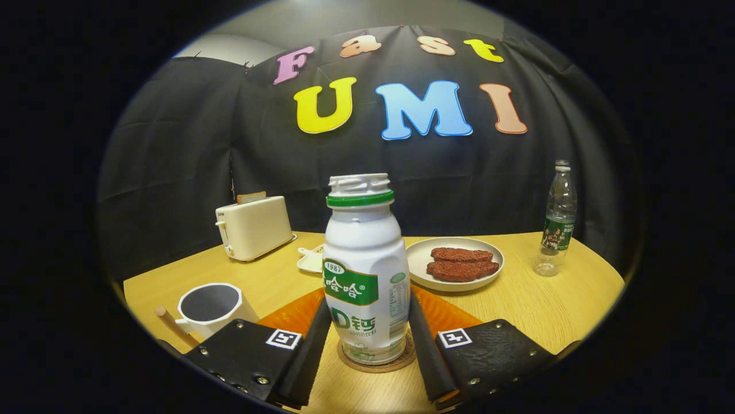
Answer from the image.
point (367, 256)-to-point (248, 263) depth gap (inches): 11.0
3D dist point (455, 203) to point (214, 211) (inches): 38.2
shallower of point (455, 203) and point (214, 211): point (455, 203)
